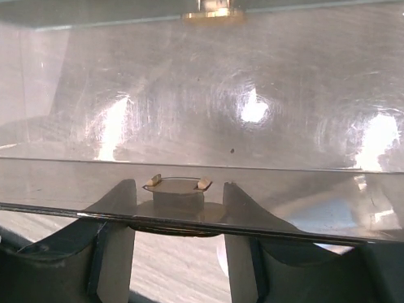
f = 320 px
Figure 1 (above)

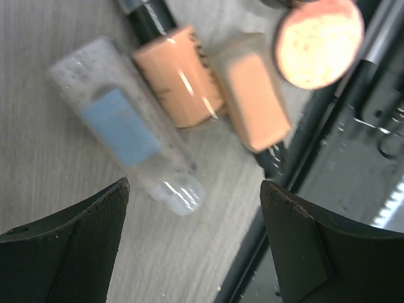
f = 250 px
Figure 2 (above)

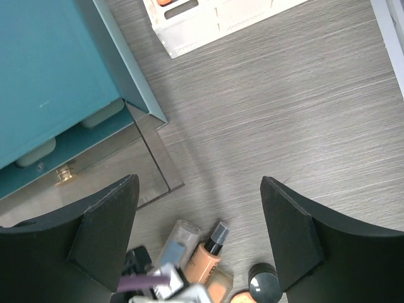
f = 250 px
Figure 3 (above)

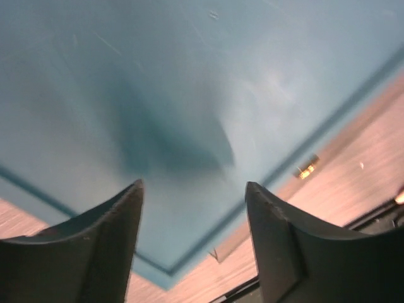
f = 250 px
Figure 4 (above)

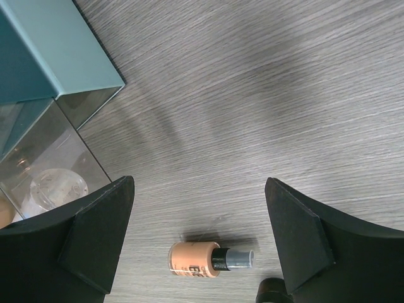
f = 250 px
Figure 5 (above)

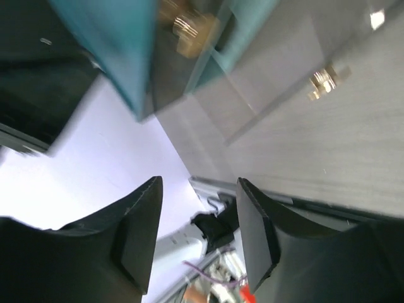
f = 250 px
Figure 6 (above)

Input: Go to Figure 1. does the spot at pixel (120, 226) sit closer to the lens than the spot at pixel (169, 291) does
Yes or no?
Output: yes
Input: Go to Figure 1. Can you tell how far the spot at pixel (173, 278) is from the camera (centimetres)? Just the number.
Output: 28
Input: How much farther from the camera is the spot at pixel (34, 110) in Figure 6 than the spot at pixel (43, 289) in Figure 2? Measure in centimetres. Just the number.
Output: 13
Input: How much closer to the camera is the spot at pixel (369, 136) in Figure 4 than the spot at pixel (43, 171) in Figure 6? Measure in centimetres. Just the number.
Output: 32
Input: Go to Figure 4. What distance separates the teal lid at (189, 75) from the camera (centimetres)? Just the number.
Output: 15
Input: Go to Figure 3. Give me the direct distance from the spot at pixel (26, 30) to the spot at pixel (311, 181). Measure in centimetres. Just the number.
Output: 39
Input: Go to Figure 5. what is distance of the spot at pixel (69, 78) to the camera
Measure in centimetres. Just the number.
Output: 20
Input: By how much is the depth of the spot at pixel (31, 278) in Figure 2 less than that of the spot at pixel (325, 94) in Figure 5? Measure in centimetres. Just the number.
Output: 13
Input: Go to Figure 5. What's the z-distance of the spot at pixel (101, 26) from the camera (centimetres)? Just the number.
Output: 25
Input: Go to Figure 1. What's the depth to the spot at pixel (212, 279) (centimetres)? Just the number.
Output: 27
